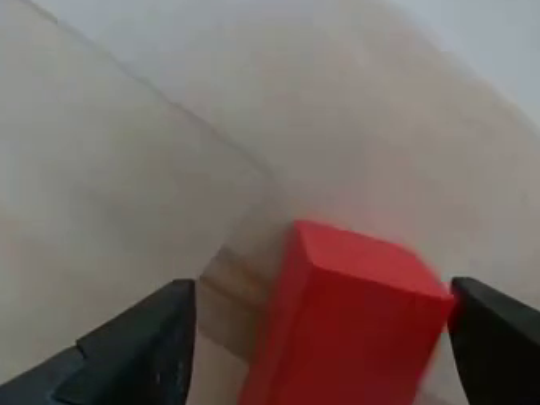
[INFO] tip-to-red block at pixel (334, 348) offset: 0.1 centimeters right, 0.2 centimeters down, 1.2 centimeters back
